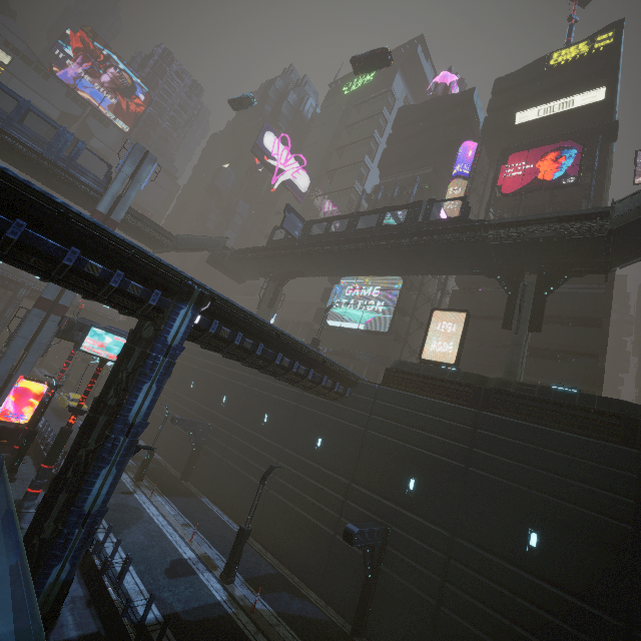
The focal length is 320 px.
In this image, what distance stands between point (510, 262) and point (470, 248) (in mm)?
2915

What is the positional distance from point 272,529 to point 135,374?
560 inches

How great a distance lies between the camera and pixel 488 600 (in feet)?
43.9

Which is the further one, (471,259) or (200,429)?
(200,429)

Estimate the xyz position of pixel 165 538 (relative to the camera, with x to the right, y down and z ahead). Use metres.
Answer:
(-8.53, 12.01, 17.67)

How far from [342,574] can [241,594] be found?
5366 mm

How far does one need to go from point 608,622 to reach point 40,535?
2019cm

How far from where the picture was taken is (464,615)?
44.7ft

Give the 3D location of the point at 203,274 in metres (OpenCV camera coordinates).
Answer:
(-25.96, -10.14, 71.31)

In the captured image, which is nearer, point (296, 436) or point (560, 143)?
point (296, 436)

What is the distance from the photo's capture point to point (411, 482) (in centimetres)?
1706

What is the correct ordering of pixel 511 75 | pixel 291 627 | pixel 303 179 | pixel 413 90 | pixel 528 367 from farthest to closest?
pixel 413 90
pixel 303 179
pixel 511 75
pixel 528 367
pixel 291 627

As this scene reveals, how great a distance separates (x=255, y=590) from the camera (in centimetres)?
1600

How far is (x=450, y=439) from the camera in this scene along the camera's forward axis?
17.0 m

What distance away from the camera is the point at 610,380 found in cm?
7012

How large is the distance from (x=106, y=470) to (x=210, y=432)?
18191 millimetres

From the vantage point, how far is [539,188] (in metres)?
29.3

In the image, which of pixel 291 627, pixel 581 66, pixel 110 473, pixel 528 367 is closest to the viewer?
pixel 110 473

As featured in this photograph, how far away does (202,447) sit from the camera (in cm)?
2805

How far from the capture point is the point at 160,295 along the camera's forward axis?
11805mm

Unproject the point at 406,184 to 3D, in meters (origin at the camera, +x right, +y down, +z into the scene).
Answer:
(11.75, -18.62, 43.97)

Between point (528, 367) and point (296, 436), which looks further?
point (528, 367)

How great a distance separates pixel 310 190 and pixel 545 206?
43.7 m
